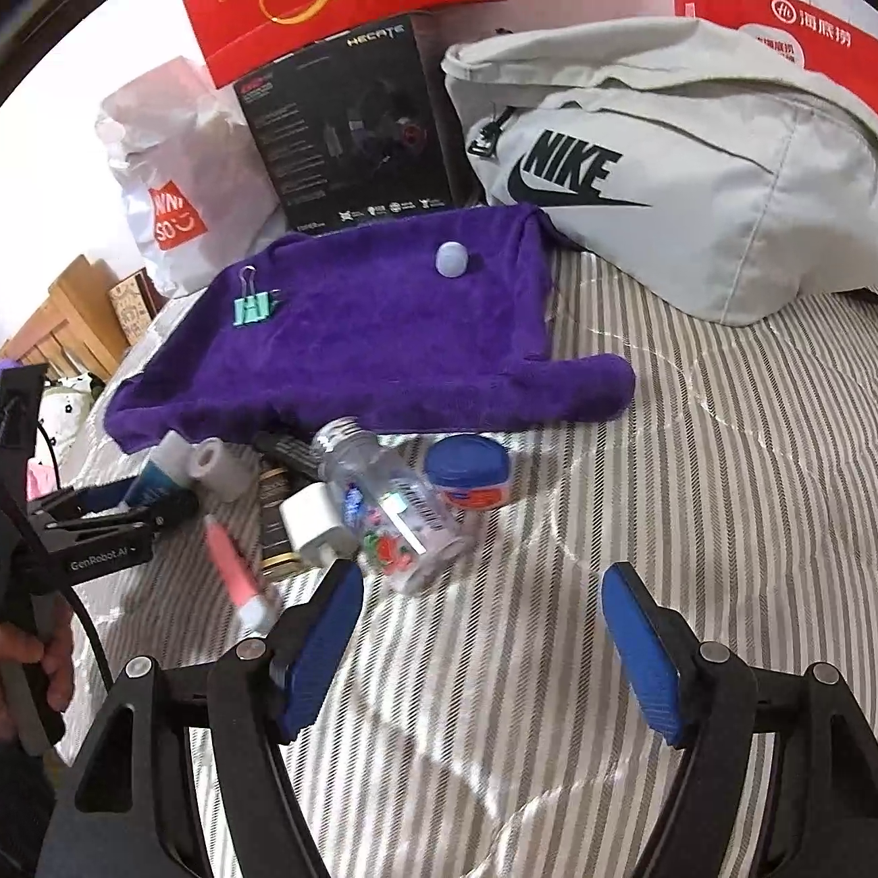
What's the minimum gripper opening that fits around the blue lid? (Unit: m) Just the number.
Answer:
0.023
Depth reading at the grey Nike bag? (Unit: m) Just the number.
Answer:
0.157
How far away does the towel sit from the point where this was shot? (Unit: m) Just the number.
Answer:
0.267
Roughly how long would you say the blue lid is? (Unit: m) Just the number.
Answer:
0.036
How far away does the blue lid sit from the point where this was shot? (Unit: m) Just the number.
Answer:
0.171
